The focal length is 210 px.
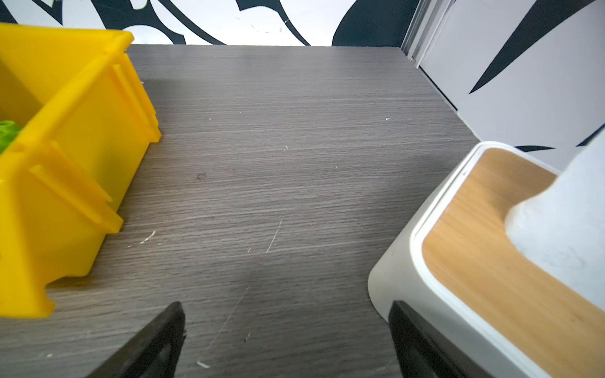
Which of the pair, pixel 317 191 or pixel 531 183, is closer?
pixel 531 183

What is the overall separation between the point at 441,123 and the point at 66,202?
1.171 ft

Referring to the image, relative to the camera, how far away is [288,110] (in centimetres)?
26.0

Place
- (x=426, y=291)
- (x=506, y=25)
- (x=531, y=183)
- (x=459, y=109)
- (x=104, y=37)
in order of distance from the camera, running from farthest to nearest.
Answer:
(x=459, y=109), (x=506, y=25), (x=104, y=37), (x=531, y=183), (x=426, y=291)

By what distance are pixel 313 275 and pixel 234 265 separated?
0.055 m

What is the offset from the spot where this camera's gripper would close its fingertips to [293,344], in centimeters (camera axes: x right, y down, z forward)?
(0.2, 3.4, 3.0)

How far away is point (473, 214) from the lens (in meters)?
0.111

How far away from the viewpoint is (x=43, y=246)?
0.343ft

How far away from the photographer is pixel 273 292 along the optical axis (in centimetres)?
14.0

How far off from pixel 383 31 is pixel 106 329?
0.534 metres

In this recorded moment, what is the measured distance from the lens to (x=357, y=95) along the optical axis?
293 millimetres

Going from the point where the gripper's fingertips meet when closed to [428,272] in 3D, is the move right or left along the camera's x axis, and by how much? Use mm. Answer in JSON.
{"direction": "right", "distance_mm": 59}

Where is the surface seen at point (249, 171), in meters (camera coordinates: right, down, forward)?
(-0.039, -0.016, 0.198)

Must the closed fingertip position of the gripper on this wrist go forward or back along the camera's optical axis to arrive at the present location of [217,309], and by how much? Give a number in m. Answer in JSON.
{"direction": "forward", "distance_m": 0.038}

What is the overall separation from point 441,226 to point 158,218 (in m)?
0.188

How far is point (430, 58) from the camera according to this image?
0.402 meters

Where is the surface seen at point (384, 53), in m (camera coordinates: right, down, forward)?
(0.164, -0.226, 0.373)

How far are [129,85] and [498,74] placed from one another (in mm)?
429

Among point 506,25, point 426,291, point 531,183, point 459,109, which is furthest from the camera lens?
point 459,109

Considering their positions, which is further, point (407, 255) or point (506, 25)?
point (506, 25)

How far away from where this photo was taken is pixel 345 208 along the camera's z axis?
180 millimetres

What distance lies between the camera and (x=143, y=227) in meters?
0.160

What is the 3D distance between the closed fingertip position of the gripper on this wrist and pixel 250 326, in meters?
0.049

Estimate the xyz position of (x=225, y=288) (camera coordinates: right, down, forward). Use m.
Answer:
(-0.043, 0.060, 0.139)

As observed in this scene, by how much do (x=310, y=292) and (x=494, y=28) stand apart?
409mm

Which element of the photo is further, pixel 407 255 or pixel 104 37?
pixel 104 37

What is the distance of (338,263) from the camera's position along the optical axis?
153 millimetres
